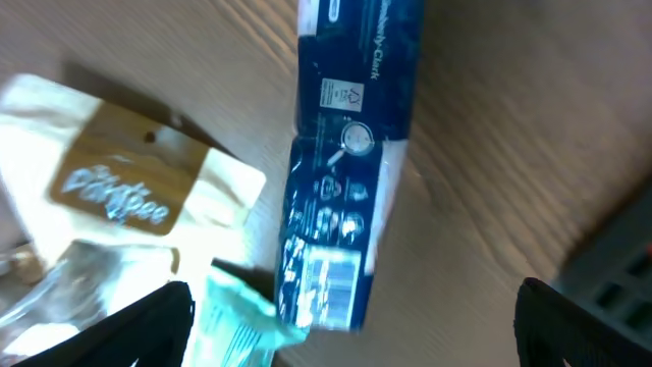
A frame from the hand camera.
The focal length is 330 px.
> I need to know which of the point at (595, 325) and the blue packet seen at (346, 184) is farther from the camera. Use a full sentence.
Of the pair the point at (595, 325) and the blue packet seen at (346, 184), the one farther out is the blue packet seen at (346, 184).
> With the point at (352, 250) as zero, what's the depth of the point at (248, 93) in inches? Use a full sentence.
The point at (248, 93) sits deeper in the scene than the point at (352, 250), by 1.9 inches.
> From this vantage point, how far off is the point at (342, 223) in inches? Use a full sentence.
The z-distance from the camera to the point at (342, 223) is 7.0 inches.
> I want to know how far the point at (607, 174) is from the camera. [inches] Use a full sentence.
From where the picture was taken, the point at (607, 174) is about 10.3 inches away.
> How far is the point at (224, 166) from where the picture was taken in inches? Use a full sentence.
The point at (224, 166) has a depth from the camera of 9.1 inches.
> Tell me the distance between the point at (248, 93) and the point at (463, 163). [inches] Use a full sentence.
In the real scene, the point at (248, 93) and the point at (463, 163) are separated by 6.5 inches, point to point.
